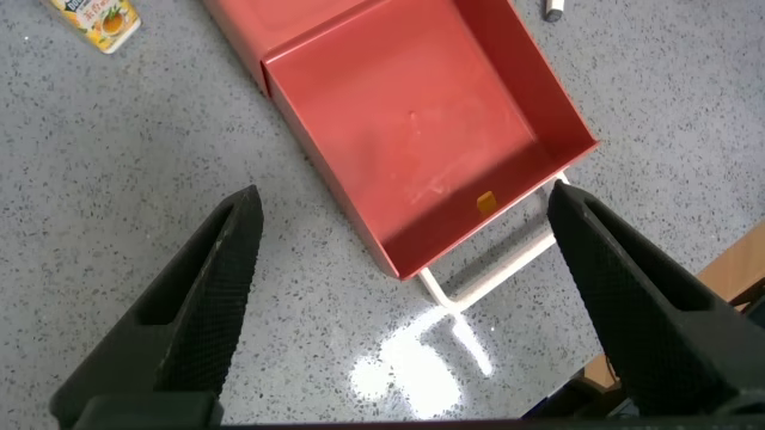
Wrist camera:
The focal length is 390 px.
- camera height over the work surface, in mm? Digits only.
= 324
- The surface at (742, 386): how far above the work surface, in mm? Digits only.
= 268
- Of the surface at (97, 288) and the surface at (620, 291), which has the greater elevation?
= surface at (620, 291)
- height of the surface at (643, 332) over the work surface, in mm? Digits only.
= 250
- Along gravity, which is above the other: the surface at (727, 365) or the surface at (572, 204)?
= surface at (727, 365)
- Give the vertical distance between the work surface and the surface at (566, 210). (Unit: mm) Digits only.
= 221
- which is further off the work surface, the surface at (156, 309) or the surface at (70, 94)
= surface at (156, 309)
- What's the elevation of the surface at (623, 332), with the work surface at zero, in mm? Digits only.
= 243
